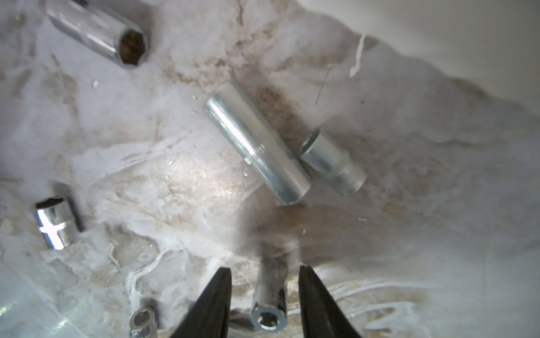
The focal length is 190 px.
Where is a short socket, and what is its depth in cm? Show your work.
Position in the image: (55, 218)
Edge pixels: (48, 198), (64, 247)
Size in pixels = √((64 - 48)² + (247 - 198)²) = 52 px
Physical size ≈ 2.7 cm
Distance from the camera = focal length × physical size / size in pixels = 190 × 2.7 / 52 = 9.9 cm
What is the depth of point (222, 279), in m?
0.082
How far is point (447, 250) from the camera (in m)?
0.090
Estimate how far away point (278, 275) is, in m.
0.097
